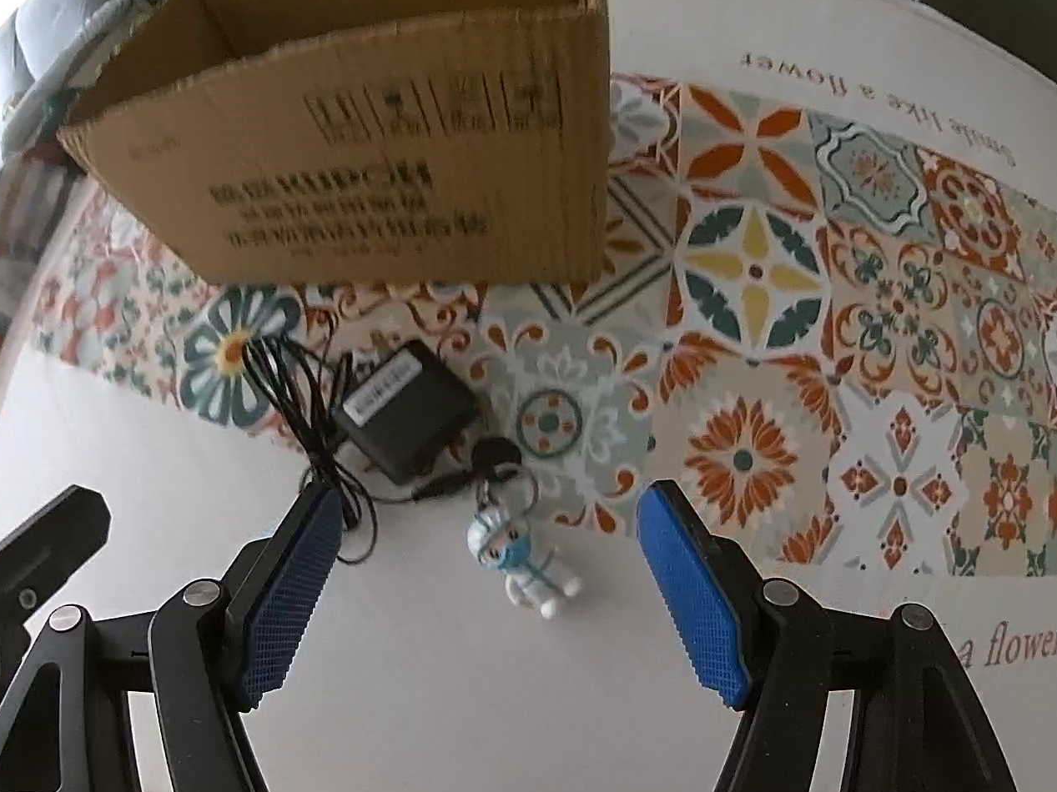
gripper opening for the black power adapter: 5.1 centimeters
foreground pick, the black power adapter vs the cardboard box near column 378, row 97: the cardboard box
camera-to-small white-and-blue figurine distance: 19.0 centimeters
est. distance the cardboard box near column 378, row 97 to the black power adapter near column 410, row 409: 12.4 centimeters
